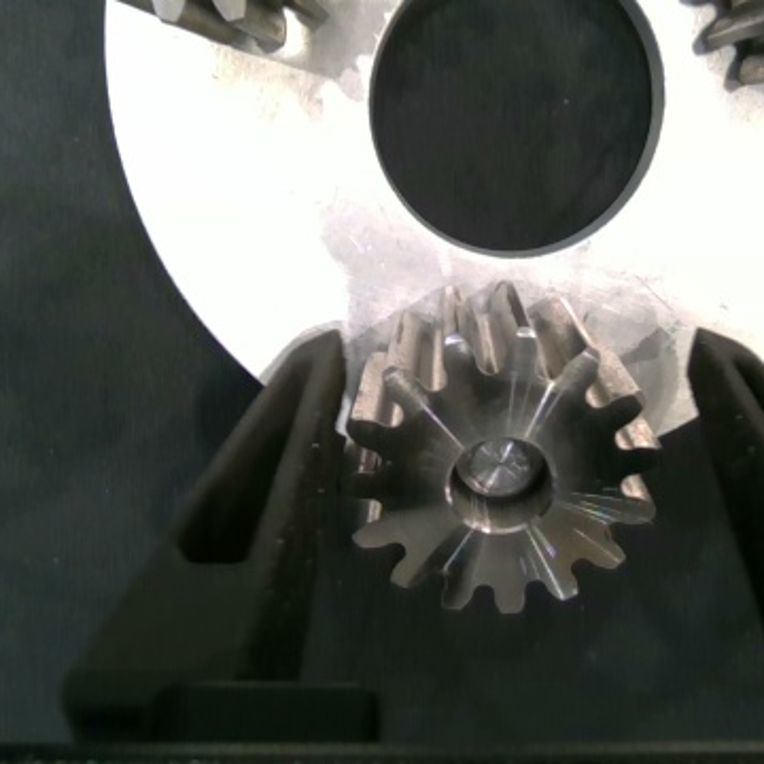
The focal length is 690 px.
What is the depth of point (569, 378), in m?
0.099
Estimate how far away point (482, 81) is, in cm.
12.1
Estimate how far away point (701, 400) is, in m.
0.123
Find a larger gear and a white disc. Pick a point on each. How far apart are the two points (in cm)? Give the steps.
Larger gear: at (501, 448), depth ≈ 10.8 cm
White disc: at (300, 253), depth ≈ 12.4 cm
Gap in the image plane ≈ 4.8 cm
Depth gap = 12.4 - 10.8 = 1.6 cm
Distance = √(gap in the image plane² + depth gap²) = √(4.8² + 1.6²) = 5.1 cm
